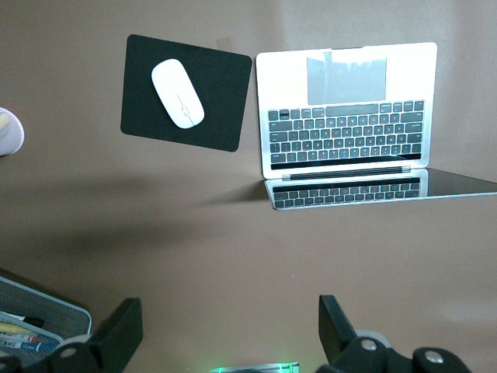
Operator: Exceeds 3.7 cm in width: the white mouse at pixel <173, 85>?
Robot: yes
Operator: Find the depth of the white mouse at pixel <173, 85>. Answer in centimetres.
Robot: approx. 48.3 cm
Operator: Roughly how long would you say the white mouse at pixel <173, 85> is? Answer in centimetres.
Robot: approx. 11.2 cm
